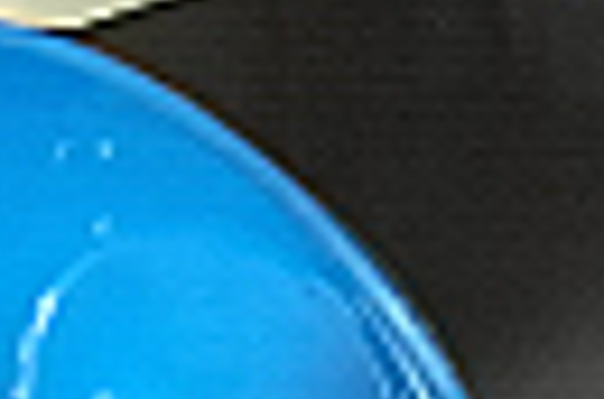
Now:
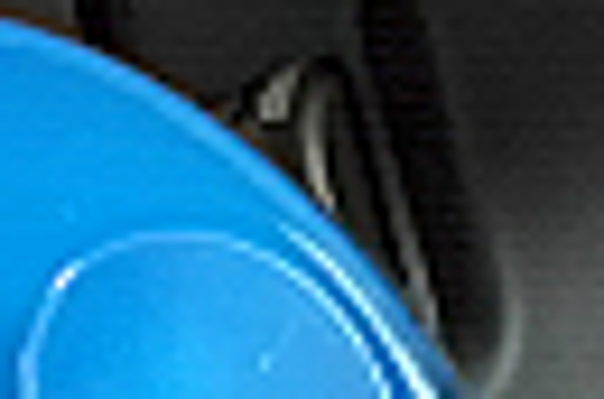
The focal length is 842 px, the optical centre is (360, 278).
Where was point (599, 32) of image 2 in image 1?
[522, 360]
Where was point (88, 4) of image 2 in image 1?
hidden
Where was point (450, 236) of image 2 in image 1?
out of view
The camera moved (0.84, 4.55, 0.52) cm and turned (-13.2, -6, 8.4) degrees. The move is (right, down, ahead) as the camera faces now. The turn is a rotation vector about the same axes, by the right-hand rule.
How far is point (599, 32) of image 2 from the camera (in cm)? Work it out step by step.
In image 1: (522, 360)
Lens distortion: small
With the camera's turn undone = (522, 360) rotated by (13.2, 6, -8.4) degrees = (614, 133)
Disparity in y = 133 - 32 = 101 px
Pixels from centre = 133 - 278 = -145 px
Depth = (focal length · move down - pixels from centre · move ahead) / disparity = (842 · 4.55 - (-145) · 0.52) / 101 = (3831.1 - (-75.4)) / 101 = 3906.5 / 101 = 38.7 cm
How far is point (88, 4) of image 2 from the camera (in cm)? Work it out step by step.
In image 1: hidden, so can't triangulate
Estimated depth ≈ 52.8 cm
